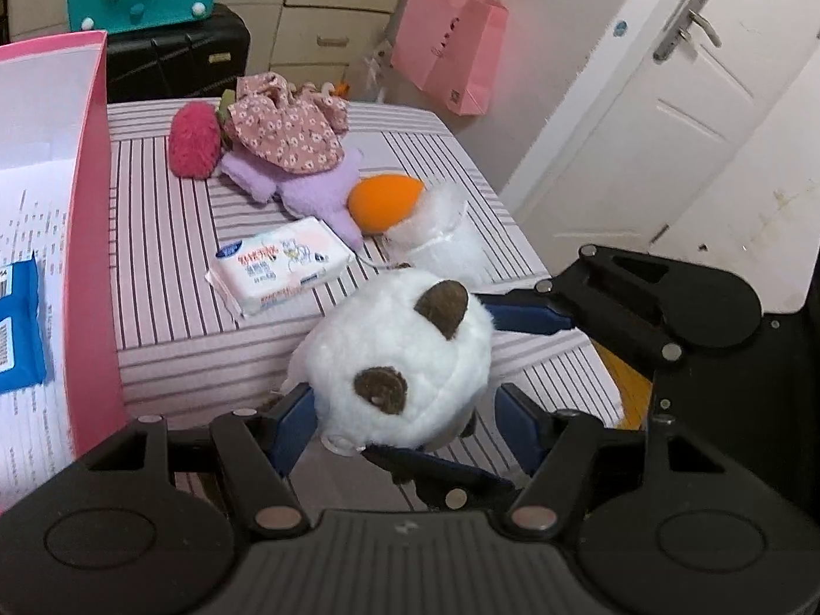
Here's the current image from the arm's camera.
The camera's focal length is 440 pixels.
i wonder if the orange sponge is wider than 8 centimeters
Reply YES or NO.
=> NO
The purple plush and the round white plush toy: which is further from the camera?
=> purple plush
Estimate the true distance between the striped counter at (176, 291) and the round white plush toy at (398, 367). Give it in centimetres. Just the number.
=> 17.1
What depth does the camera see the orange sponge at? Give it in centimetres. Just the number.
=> 29.4
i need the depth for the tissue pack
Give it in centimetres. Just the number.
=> 25.8
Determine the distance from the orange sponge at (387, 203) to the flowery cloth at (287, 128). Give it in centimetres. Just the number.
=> 8.6
